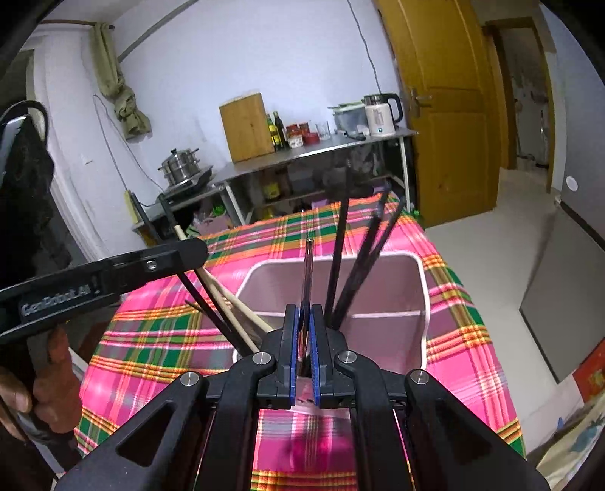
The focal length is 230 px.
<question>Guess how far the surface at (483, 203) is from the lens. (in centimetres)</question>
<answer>139.0 cm</answer>
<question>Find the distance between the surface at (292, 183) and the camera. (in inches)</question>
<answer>59.5 in</answer>
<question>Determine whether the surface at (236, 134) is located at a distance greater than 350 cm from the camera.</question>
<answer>no</answer>
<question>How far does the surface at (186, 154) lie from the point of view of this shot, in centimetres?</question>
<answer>123.3 cm</answer>
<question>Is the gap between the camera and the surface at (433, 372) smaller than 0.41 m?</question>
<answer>yes</answer>
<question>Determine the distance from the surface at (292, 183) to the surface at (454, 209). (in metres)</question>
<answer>1.192 m</answer>
